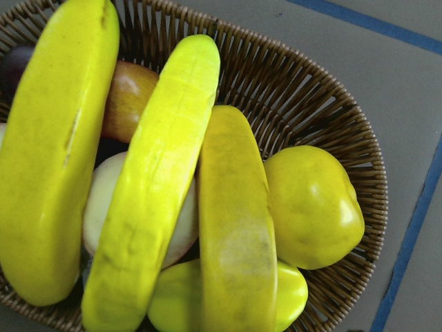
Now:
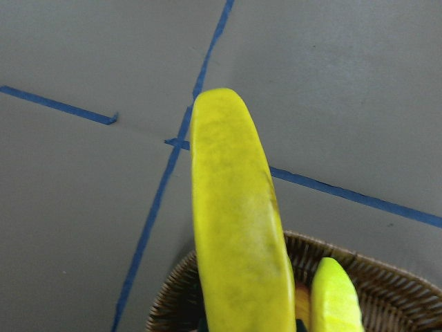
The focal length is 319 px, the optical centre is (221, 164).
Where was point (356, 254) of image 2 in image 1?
[217, 21]
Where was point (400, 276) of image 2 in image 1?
[270, 50]
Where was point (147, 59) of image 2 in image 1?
out of view
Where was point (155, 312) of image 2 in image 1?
out of view
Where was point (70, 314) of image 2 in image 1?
out of view
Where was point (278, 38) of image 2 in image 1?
out of view
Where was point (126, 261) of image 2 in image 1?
out of view
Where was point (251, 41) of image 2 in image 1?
out of view
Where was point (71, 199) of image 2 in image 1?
out of view
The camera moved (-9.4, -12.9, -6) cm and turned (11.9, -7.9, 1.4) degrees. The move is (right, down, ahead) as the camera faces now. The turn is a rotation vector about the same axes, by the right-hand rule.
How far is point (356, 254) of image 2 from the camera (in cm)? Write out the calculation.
Match in image 1: (217, 21)
Lens distortion: small
Without the rotation = (217, 21) rotated by (-11.9, 7.9, -1.4) degrees = (258, 94)
Shift in y = 94 - 254 = -160 px
Pixels from centre = 94 - 164 = -70 px
Depth = (focal length * move down - pixels from centre * move ahead) / shift = (319 * (-12.9) - (-70) * (-6)) / (-160) = (-4115.1 - 420) / (-160) = -4535.1 / (-160) = 28.3 cm
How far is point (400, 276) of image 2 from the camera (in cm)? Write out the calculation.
Match in image 1: (270, 50)
Lens distortion: small
Without the rotation = (270, 50) rotated by (-11.9, 7.9, -1.4) degrees = (311, 117)
Shift in y = 117 - 276 = -159 px
Pixels from centre = 117 - 164 = -47 px
Depth = (focal length * move down - pixels from centre * move ahead) / shift = (319 * (-12.9) - (-47) * (-6)) / (-159) = (-4115.1 - 282) / (-159) = -4397.1 / (-159) = 27.7 cm
